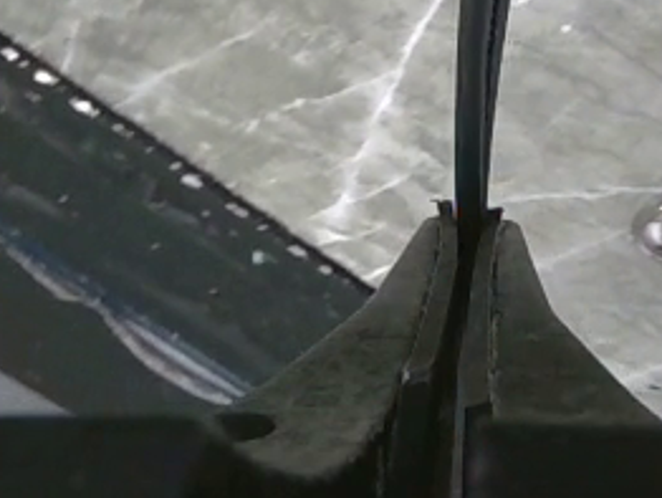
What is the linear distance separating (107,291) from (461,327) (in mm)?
258

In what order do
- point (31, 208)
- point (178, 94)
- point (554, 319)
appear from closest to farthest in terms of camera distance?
point (554, 319) → point (178, 94) → point (31, 208)

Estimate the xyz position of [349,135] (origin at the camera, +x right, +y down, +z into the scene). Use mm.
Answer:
(6, -33, 290)

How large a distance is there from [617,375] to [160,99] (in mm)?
165

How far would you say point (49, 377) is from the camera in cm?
37.3

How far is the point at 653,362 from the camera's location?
0.309 m

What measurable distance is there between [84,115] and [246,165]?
50mm

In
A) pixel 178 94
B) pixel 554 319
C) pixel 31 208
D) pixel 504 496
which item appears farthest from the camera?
pixel 31 208

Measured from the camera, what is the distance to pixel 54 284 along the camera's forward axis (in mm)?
345

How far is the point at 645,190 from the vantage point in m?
0.274

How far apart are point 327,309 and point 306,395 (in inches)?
9.56

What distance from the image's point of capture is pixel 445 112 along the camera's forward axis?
0.909 feet

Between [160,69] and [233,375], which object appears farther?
[233,375]

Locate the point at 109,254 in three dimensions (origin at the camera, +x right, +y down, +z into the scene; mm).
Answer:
(-69, 0, 338)

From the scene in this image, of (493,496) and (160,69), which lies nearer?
(493,496)

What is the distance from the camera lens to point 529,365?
0.089 meters

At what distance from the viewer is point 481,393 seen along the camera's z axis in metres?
0.085

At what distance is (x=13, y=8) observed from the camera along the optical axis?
29.5 cm

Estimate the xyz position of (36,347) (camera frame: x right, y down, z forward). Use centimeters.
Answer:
(-9.8, 3.2, 36.6)

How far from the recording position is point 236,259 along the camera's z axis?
0.326 metres

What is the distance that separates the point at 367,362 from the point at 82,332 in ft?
0.907

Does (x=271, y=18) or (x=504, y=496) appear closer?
(x=504, y=496)

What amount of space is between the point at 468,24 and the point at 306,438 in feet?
0.233
